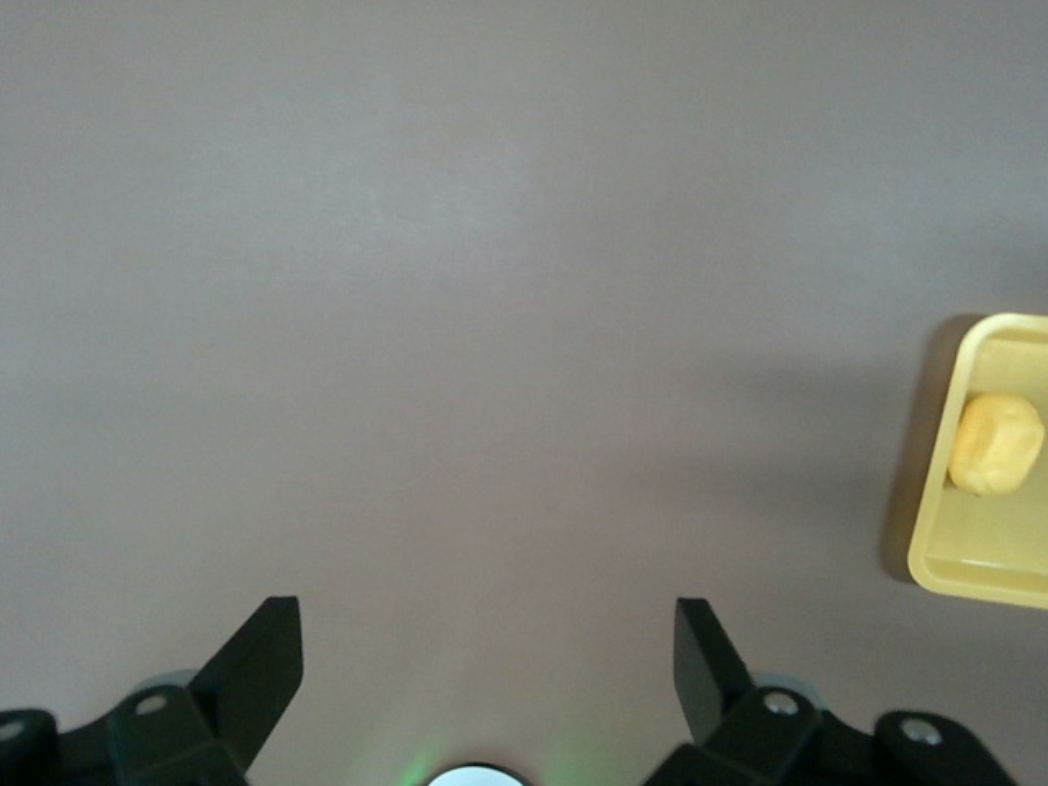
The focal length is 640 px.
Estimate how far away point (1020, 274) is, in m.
0.549
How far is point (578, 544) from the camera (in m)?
0.639
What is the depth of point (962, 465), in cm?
56.4
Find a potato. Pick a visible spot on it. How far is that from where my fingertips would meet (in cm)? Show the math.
Where the fingertips would meet: at (489, 639), depth ≈ 16.4 cm
Potato: at (998, 446), depth ≈ 54.4 cm
Ahead = object depth - fingertip depth = 54.4 - 16.4 = 38.0 cm
Right of the fingertips ≈ 41.6 cm
Down from the fingertips ≈ -2.2 cm
Straight-line distance = √(ahead² + right² + down²) = √(38.0² + 41.6² + (-2.2)²) = 56.4 cm
